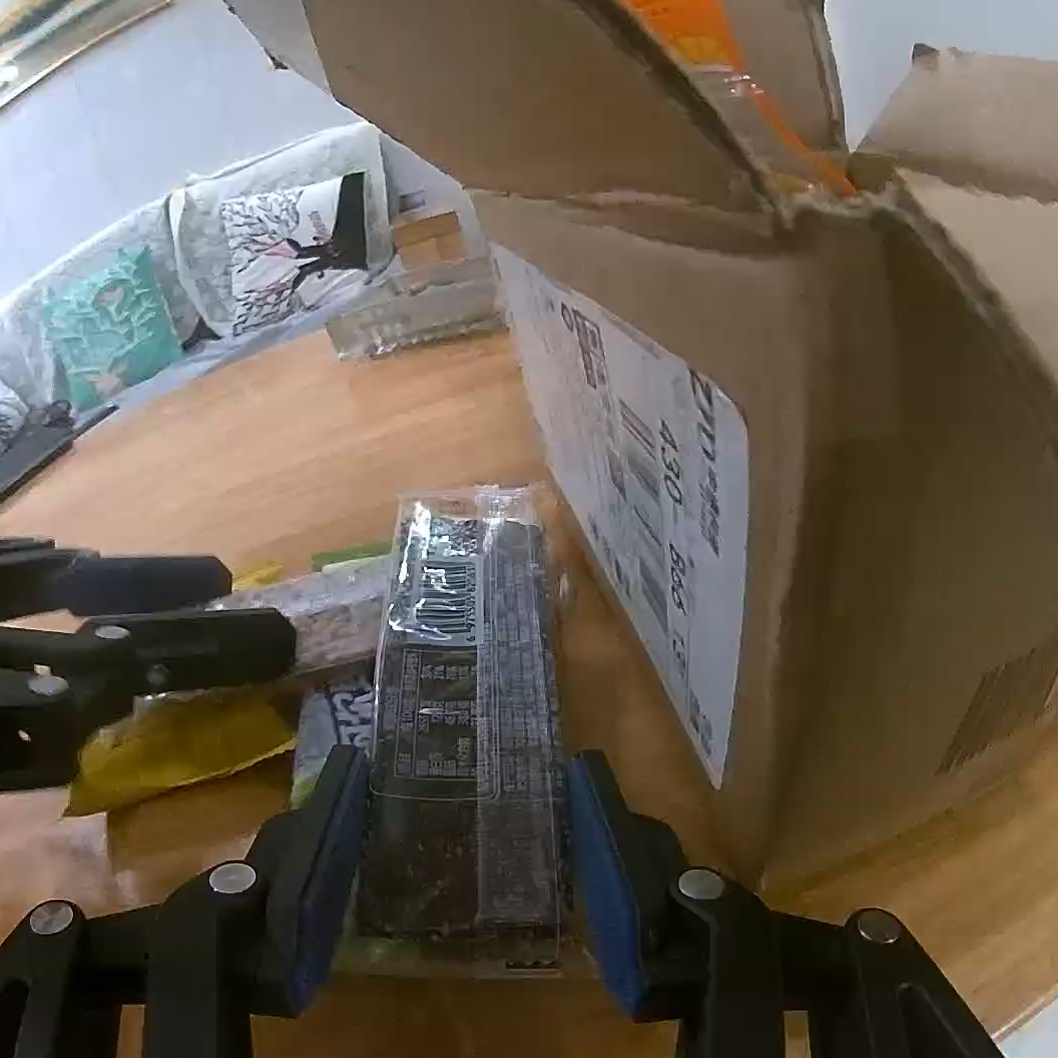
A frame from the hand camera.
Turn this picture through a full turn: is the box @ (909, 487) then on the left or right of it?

right

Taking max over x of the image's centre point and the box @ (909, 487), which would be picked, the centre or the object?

the object

